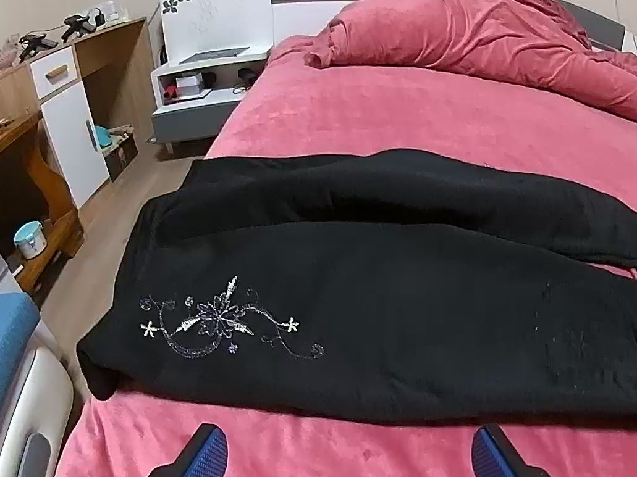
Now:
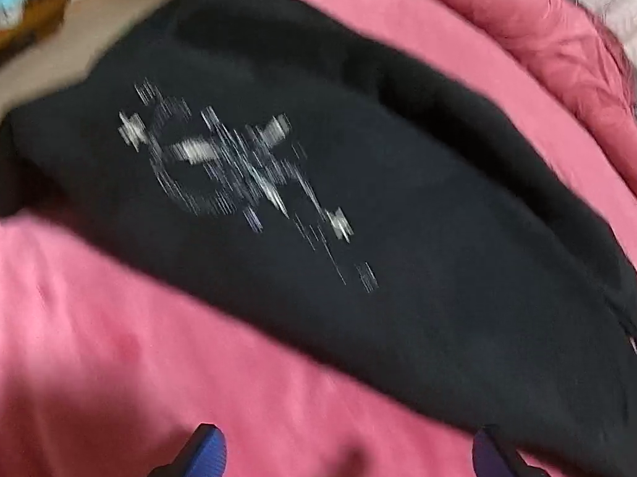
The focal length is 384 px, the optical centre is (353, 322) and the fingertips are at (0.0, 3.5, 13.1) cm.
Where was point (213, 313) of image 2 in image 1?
[228, 408]
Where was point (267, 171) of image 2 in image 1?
[234, 315]
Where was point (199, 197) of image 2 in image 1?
[198, 348]
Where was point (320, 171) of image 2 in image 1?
[269, 296]
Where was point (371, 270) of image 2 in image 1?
[319, 344]
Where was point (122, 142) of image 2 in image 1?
[146, 337]
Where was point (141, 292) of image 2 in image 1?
[186, 410]
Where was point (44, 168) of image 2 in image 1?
[111, 367]
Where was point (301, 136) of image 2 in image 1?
[250, 282]
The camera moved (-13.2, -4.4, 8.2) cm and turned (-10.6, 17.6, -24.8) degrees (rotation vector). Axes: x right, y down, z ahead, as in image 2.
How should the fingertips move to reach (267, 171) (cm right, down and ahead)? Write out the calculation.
Same point in image 1: (234, 315)
Lens distortion: large, but it has little effect on this depth
Without the rotation = (234, 315) rotated by (10.6, -17.6, 24.8) degrees = (117, 149)
Shift in x = 117 - 267 = -150 px
Pixels from centre = 117 - 353 = -236 px
Depth = (focal length × move right - pixels from centre × move ahead) / shift = (384 × (-13.2) - (-236) × 8.2) / (-150) = (-5068.8 - (-1935.2)) / (-150) = -3133.6 / (-150) = 20.9 cm
Right of the camera ≈ -5.0 cm
Down from the camera ≈ -8.9 cm
From the fingertips = (right, down, depth) - fingertips = (-5.0, -8.9, 20.9) - (0.0, 3.5, 13.1) = (-5.0, -12.4, 7.8) cm
Between the fingers? no
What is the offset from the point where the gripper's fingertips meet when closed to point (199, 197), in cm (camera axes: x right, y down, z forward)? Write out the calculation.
Same point in image 1: (198, 348)
Lens distortion: large, but it has little effect on this depth
Without the rotation = (198, 348) rotated by (10.6, -17.6, 24.8) degrees = (55, 164)
Shift in x = 55 - 199 = -144 px
Pixels from centre = 55 - 353 = -298 px
Depth = (focal length × move right - pixels from centre × move ahead) / shift = (384 × (-13.2) - (-298) × 8.2) / (-144) = (-5068.8 - (-2443.6)) / (-144) = -2625.2 / (-144) = 18.2 cm
Right of the camera ≈ -8.1 cm
Down from the camera ≈ -6.6 cm
From the fingertips = (right, down, depth) - fingertips = (-8.1, -6.6, 18.2) - (0.0, 3.5, 13.1) = (-8.1, -10.1, 5.1) cm
Between the fingers? no
